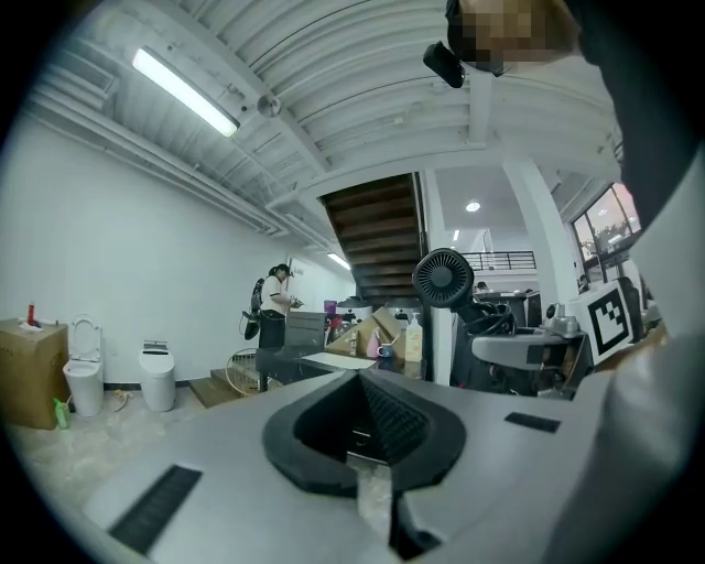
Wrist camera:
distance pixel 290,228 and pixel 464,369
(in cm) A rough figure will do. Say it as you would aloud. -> three hundred fourteen centimetres
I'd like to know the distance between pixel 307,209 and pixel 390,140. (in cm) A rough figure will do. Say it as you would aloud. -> one hundred fifty-eight centimetres
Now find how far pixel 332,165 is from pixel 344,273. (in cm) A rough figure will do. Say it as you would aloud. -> three hundred sixty-four centimetres
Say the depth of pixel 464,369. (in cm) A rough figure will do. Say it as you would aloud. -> one hundred eight centimetres
